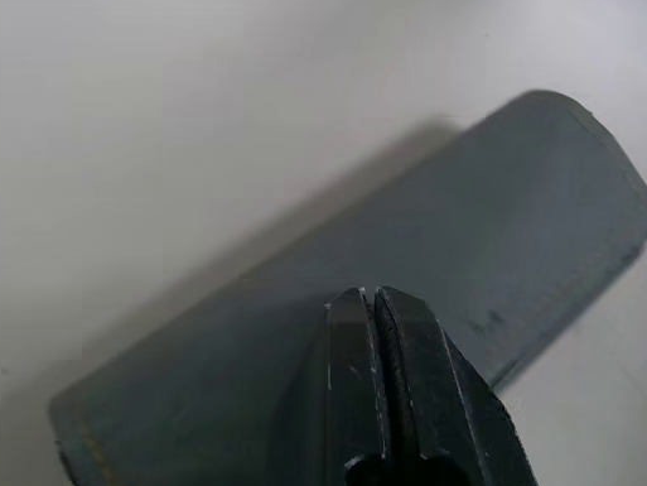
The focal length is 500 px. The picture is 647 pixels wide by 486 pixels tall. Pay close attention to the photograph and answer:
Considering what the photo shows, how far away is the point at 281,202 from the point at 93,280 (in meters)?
0.052

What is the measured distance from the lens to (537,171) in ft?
0.428

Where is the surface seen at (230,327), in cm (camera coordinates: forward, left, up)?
(9.9, 1.9, -1.7)

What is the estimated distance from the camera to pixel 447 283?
4.36 inches

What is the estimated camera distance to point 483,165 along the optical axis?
0.132m

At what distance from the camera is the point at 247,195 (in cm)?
13.7

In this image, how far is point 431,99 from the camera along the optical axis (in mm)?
167

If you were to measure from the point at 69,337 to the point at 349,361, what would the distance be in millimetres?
74

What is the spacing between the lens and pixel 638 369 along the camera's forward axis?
0.156m

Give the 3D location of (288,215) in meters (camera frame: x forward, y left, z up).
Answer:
(0.139, 0.010, 0.008)

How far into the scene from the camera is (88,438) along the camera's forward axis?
0.083 meters

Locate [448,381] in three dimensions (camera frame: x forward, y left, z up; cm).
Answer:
(6.5, -1.7, -1.9)

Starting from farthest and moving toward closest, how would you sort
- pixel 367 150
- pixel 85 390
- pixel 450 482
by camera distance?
pixel 367 150 → pixel 85 390 → pixel 450 482

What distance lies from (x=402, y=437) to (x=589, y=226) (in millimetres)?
92

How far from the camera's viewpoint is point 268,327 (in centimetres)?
9.8

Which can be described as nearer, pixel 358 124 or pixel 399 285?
pixel 399 285

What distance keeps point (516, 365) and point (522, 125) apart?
69 mm

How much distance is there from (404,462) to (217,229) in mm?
86

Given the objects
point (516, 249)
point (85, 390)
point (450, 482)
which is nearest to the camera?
point (450, 482)

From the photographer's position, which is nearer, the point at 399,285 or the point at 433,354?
the point at 433,354

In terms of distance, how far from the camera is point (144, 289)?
11.9 centimetres

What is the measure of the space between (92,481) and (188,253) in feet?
0.196

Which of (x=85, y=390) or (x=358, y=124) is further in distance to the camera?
(x=358, y=124)
